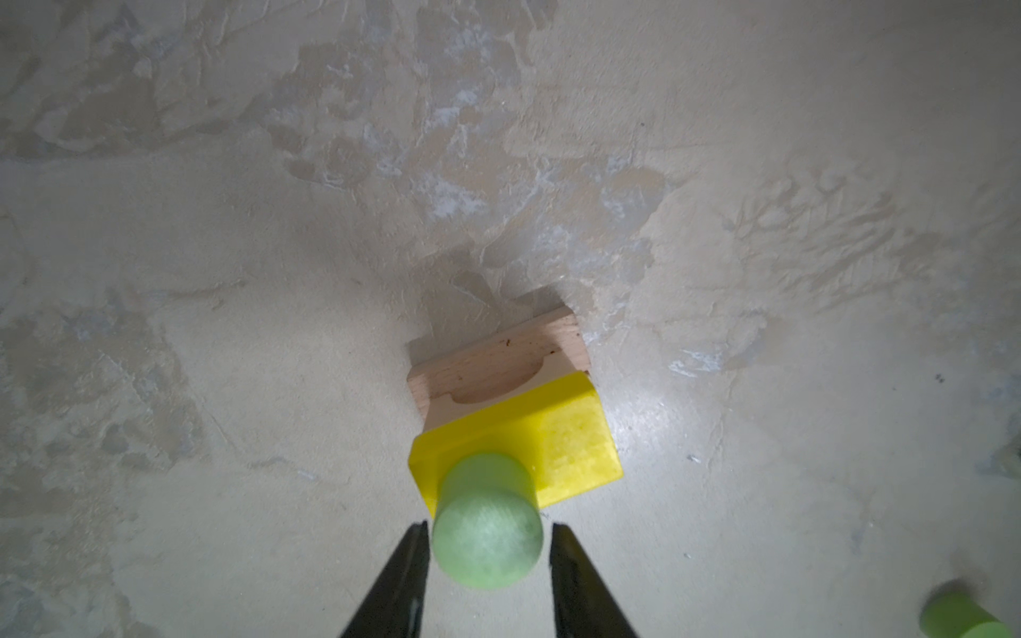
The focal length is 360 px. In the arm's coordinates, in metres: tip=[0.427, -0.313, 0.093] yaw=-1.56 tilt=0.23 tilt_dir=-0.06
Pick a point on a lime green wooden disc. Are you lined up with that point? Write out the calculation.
Lime green wooden disc: at (485, 544)
Spot straight below the gripper: (487, 515)
Error right in the picture ≈ -0.001 m
Error up in the picture ≈ -0.003 m
Picture right, in the arm's axes = (cos(yaw), sin(yaw)) = (cos(-1.56), sin(-1.56)) = (0.011, -1.000)
Picture up, in the arm's axes = (-sin(yaw), cos(yaw)) = (1.000, 0.011)
Move = error right × picture right + error up × picture up = -0.001 × (0.011, -1.000) + (-0.003) × (1.000, 0.011) = (-0.003, 0.001) m
Target = tip + move = (0.427, -0.313) + (-0.003, 0.001) = (0.424, -0.312) m
Length of the move = √((-0.003)² + 0.001²) = 0.003 m
Lined up (within 0.02 m)? 0.003 < 0.02, so yes
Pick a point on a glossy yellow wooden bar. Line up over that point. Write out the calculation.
Glossy yellow wooden bar: at (552, 442)
Spot straight below the gripper: (487, 515)
Error right in the picture ≈ 0.019 m
Error up in the picture ≈ 0.011 m
Picture right, in the arm's axes = (cos(yaw), sin(yaw)) = (cos(-1.56), sin(-1.56)) = (0.011, -1.000)
Picture up, in the arm's axes = (-sin(yaw), cos(yaw)) = (1.000, 0.011)
Move = error right × picture right + error up × picture up = 0.019 × (0.011, -1.000) + 0.011 × (1.000, 0.011) = (0.011, -0.019) m
Target = tip + move = (0.427, -0.313) + (0.011, -0.019) = (0.438, -0.332) m
Length of the move = √(0.011² + (-0.019)²) = 0.022 m
Already lined up (within 0.02 m)? 0.022 ≥ 0.02, so no
